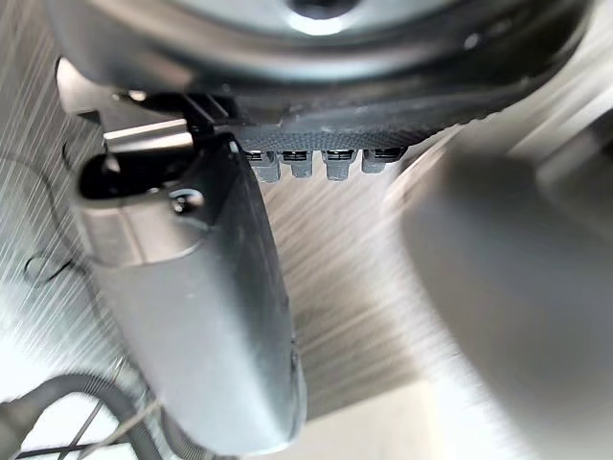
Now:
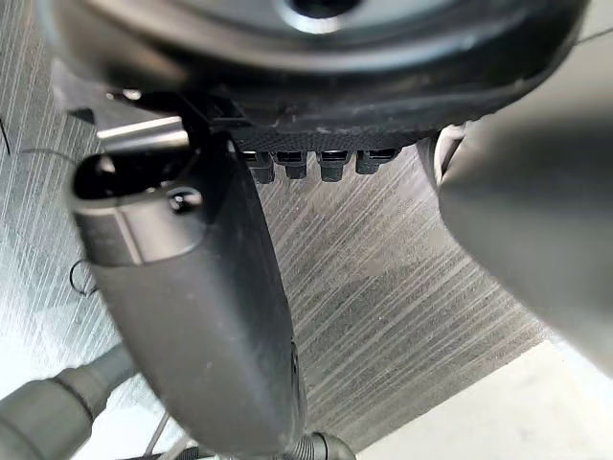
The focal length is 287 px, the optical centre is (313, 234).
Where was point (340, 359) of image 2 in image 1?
hidden
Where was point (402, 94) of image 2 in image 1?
on the gripper
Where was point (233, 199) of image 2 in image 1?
on the gripper
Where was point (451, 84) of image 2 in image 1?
on the gripper
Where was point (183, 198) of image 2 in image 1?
on the gripper
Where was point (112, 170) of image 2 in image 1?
on the gripper
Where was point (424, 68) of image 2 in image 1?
on the gripper
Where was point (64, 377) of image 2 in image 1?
[3, 414]
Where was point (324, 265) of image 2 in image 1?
hidden
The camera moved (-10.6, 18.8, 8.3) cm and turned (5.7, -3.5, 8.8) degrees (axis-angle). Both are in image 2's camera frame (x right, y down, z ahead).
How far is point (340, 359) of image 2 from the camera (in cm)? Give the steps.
Match in image 1: hidden, so can't triangulate
Depth by eye ≈ 77.1 cm
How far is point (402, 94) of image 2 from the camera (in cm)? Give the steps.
Match in image 1: it moves with the camera, so can't triangulate
Depth by eye ≈ 4.8 cm
